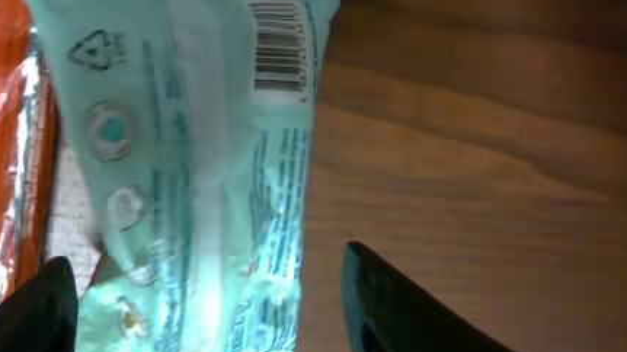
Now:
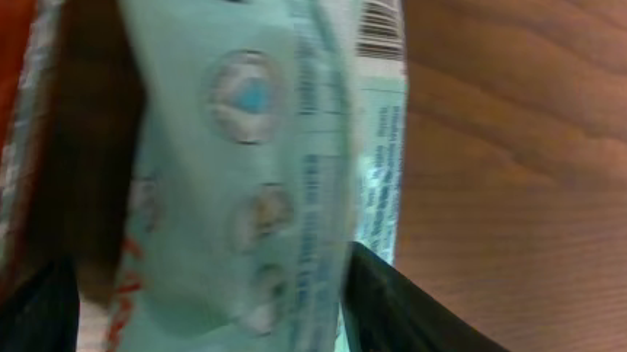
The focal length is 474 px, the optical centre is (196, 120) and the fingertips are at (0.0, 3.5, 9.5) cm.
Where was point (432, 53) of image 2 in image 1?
[417, 68]
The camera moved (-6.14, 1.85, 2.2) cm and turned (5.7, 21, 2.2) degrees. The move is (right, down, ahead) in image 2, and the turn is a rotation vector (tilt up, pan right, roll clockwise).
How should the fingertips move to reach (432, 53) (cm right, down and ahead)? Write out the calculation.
Same point in image 1: (417, 68)
Lens distortion: small
Corrected for the turn = (417, 68) rotated by (-5.7, -21, -2.2) degrees = (227, 114)
Parallax in x = 227 - 432 = -205 px
Pixels from centre = 227 - 196 = 31 px
Depth = (focal length × move right - pixels from centre × move ahead) / parallax = (474 × (-6.14) - 31 × 2.2) / (-205) = (-2910.36 - 68.2) / (-205) = -2978.56 / (-205) = 14.5 cm
Right of the camera = (x - centre x) × depth / focal length = (432 - 196) × 14.5 / 474 = 7.2 cm
Down from the camera = (y - centre y) × depth / focal length = (53 - 120) × 14.5 / 474 = -2.0 cm
Offset = (right, down, depth) - fingertips = (7.2, -2.0, 14.5) - (0.0, 3.5, 9.5) = (7.2, -5.5, 5.0) cm
Between the fingers? no
